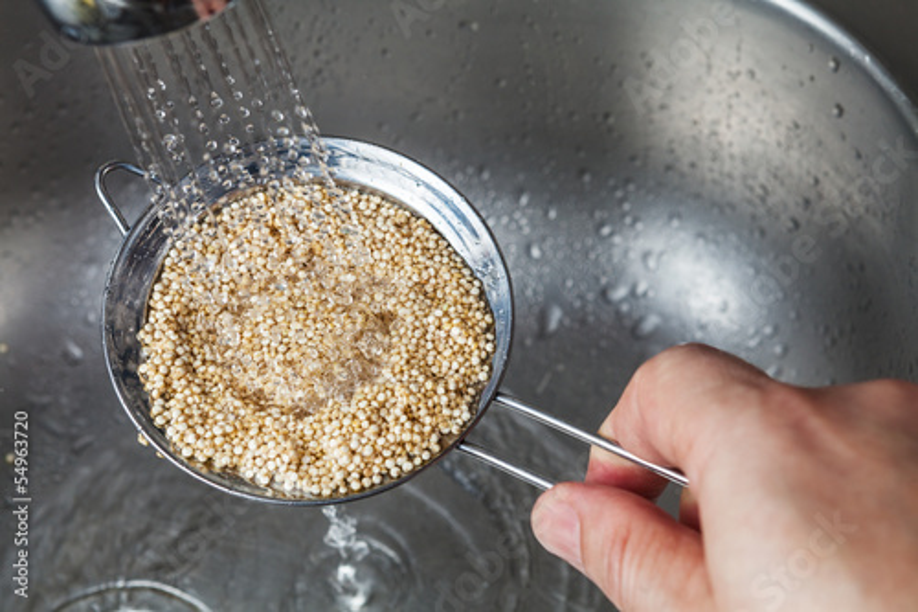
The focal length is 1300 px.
[request] For my lab report, what is the width of the fine mesh sieve at (366, 177)?
[reply] 0.108 m or so.
[request] I need the width of the pile of quinoa at (314, 342).
[reply] Close to 0.099 m.
